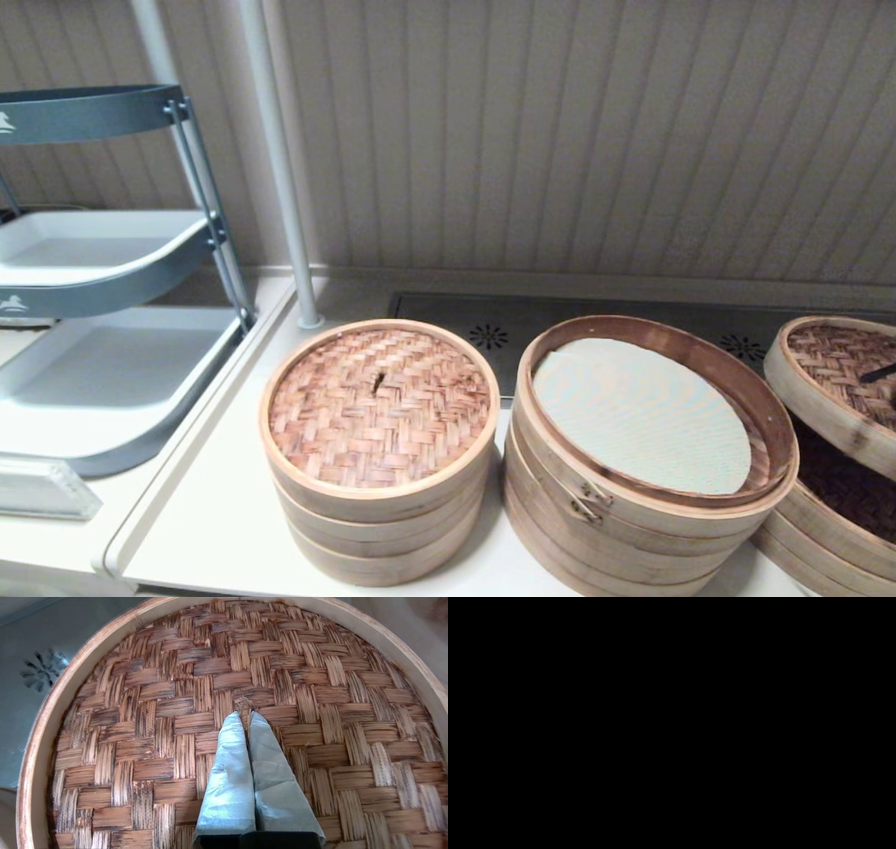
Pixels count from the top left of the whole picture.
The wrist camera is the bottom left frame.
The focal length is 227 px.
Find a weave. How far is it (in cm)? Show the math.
Position in the image: (158, 736)
Edges: (61, 723), (432, 724)
Size in pixels = √((432 - 61)² + (724 - 723)²) = 371 px
Physical size ≈ 25.7 cm
Depth = focal length · physical size / size in pixels = 227 · 25.7 / 371 = 15.7 cm
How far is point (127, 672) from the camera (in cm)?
17.8
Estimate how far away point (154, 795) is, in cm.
14.3
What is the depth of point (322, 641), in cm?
18.0
